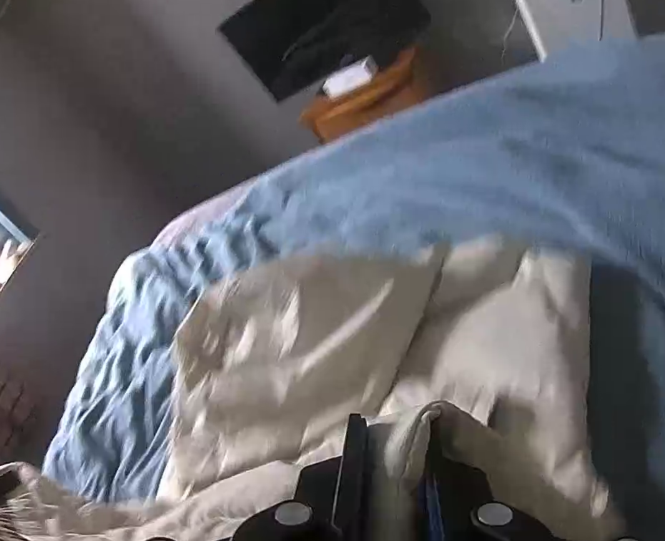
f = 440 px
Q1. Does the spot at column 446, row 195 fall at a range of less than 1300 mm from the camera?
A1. yes

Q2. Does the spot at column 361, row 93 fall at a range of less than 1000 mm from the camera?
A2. no

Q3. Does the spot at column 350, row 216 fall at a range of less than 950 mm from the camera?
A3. yes

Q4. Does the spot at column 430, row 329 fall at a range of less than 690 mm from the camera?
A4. yes

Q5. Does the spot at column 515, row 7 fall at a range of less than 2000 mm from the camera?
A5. yes

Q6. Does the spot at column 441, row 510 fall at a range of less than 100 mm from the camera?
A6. yes

